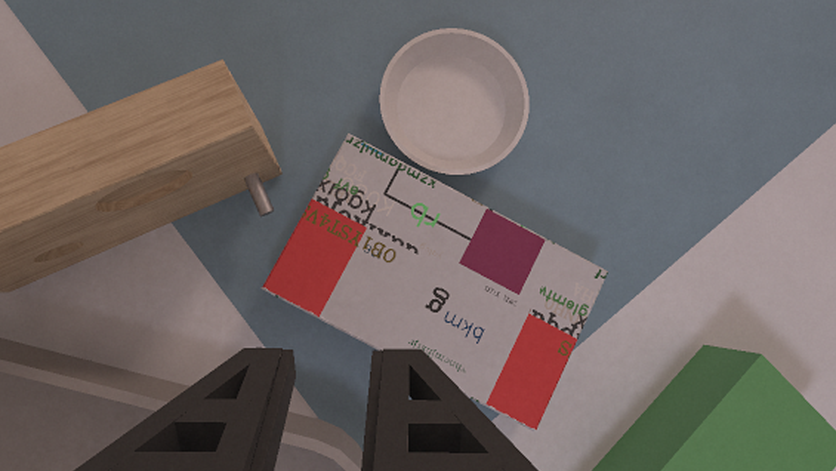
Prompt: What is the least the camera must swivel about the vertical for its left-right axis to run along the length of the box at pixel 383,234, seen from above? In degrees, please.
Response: 27°

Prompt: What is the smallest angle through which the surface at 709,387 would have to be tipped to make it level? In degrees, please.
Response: 90°

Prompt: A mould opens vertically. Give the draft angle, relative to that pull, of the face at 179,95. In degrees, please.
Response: 90°

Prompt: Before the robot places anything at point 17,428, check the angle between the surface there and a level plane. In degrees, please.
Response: 0°

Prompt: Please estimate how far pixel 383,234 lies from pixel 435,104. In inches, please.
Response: 2.8 inches

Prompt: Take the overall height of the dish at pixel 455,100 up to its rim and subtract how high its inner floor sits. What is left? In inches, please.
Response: 0.4 inches

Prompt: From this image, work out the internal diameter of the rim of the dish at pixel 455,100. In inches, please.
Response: 2.5 inches

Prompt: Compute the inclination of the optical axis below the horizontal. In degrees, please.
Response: 83°

